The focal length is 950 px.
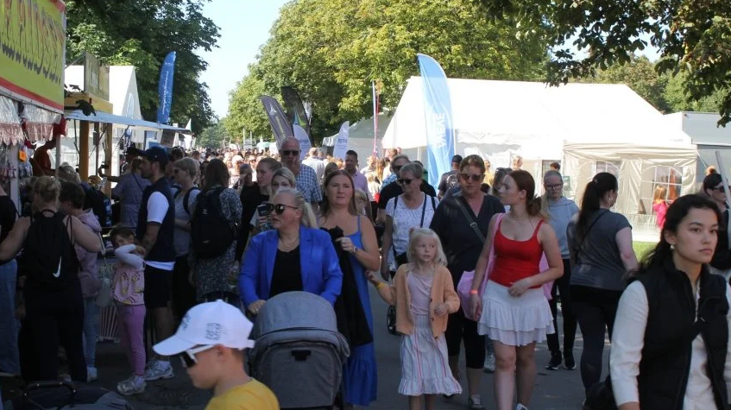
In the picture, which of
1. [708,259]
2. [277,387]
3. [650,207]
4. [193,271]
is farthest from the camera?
[650,207]

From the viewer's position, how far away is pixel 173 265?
8459 millimetres

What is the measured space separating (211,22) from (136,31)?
19.2 ft

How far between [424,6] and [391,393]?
38780 millimetres

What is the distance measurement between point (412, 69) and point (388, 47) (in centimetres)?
157

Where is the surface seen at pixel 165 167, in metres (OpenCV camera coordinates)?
(-2.13, -0.40, 10.00)

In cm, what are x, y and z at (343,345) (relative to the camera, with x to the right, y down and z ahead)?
(-12, 81, 545)

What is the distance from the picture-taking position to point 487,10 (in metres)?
14.0

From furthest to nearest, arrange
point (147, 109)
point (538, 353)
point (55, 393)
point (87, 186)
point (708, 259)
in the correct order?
point (147, 109), point (87, 186), point (538, 353), point (55, 393), point (708, 259)

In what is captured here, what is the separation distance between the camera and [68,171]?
1207 centimetres

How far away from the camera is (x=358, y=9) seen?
49.7m

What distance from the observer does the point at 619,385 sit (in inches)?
141

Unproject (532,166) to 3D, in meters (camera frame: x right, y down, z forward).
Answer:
(4.75, -1.10, 27.32)

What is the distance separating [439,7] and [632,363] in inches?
1680

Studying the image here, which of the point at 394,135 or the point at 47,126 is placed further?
the point at 394,135

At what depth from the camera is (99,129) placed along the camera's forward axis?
24.4 m

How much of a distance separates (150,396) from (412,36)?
39.1 meters

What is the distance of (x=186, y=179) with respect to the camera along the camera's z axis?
8.91 meters

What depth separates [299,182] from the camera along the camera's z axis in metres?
9.06

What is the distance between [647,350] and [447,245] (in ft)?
14.9

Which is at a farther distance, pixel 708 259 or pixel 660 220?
pixel 660 220

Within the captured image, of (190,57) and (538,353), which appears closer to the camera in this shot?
(538,353)

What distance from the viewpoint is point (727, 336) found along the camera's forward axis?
3.69m
